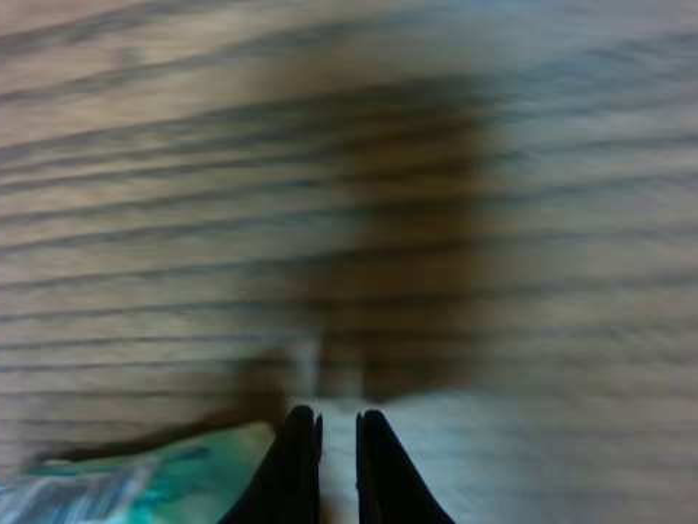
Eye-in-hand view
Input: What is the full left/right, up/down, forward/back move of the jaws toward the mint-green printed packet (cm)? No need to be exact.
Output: 4 cm to the left, then 2 cm down, then 0 cm forward
